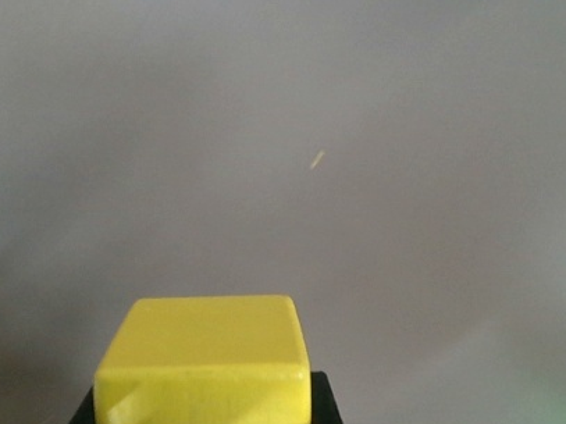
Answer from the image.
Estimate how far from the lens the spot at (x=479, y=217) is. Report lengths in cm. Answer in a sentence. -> The camera sees the spot at (x=479, y=217) at a depth of 46.3 cm.
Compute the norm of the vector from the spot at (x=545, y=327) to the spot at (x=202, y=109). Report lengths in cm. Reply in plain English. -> Straight-line distance, the spot at (x=545, y=327) to the spot at (x=202, y=109): 38.8 cm.
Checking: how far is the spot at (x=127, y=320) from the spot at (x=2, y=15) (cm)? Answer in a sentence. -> A straight line from the spot at (x=127, y=320) to the spot at (x=2, y=15) would be 26.5 cm long.
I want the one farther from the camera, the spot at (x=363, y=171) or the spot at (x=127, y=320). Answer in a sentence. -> Given the spot at (x=363, y=171) and the spot at (x=127, y=320), the farther one from the lens is the spot at (x=363, y=171).
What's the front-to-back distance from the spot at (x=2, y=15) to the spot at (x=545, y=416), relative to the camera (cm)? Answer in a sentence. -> Relative to the spot at (x=2, y=15), the spot at (x=545, y=416) is further back by 25.6 cm.
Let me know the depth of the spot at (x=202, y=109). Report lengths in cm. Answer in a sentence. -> The picture puts the spot at (x=202, y=109) at a depth of 37.3 cm.
